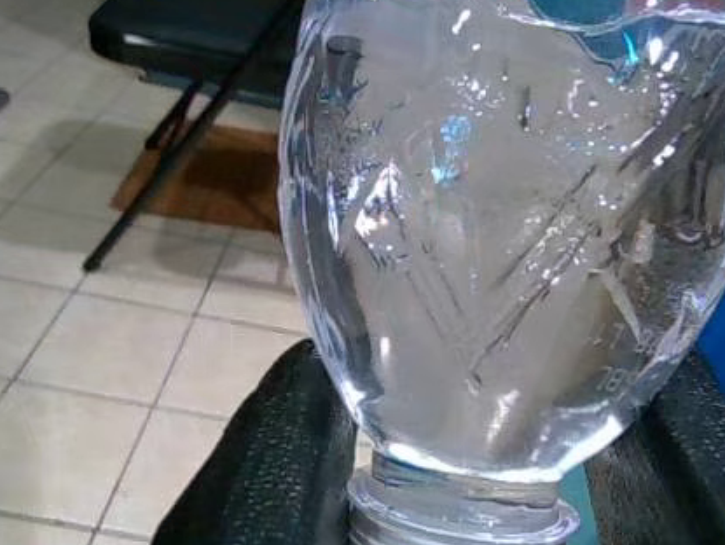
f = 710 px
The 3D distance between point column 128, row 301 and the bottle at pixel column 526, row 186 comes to 114.2 centimeters.
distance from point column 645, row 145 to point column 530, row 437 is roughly 3.3 centimeters
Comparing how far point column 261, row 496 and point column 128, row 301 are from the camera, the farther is point column 128, row 301.
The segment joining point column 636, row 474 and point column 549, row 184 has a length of 3.2 centimeters.
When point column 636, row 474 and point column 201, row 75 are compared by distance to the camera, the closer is point column 636, row 474.
